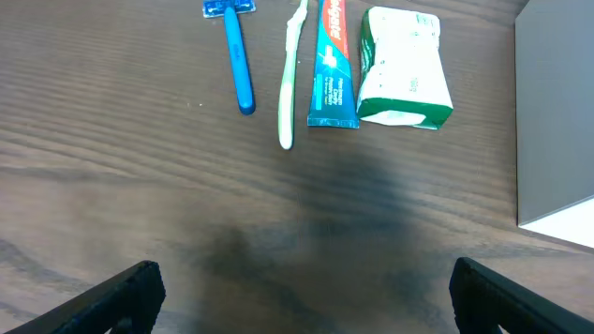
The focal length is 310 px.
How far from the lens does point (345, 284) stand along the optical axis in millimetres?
164

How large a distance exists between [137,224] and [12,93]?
147 millimetres

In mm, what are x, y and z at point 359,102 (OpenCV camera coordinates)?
(40, -41, 195)

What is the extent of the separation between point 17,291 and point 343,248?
0.177m

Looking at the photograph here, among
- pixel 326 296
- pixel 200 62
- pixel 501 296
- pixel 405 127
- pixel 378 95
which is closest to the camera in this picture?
pixel 501 296

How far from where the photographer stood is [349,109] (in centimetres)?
20.5

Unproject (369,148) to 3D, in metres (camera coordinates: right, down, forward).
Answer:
(0.048, -0.012, 0.201)

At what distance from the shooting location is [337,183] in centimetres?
19.0

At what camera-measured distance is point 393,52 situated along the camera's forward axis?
19.6 centimetres

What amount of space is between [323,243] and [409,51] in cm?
13.4

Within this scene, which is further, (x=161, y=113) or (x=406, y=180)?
(x=161, y=113)

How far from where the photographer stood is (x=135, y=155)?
19.7cm

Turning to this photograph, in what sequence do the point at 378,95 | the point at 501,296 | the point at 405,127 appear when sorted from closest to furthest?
the point at 501,296 → the point at 378,95 → the point at 405,127

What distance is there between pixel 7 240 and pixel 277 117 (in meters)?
0.174

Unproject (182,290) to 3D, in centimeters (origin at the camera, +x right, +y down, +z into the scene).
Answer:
(-6.1, 6.6, 16.2)

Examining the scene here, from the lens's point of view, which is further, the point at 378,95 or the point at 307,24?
the point at 307,24

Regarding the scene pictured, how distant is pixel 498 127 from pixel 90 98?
0.289m

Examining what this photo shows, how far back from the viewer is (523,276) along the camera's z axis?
0.546ft

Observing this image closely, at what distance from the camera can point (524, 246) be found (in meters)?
0.173

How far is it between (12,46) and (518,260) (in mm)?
385

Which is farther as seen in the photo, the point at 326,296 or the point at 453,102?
the point at 453,102

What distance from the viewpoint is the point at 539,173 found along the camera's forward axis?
0.573 feet

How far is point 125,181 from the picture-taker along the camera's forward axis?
0.622ft
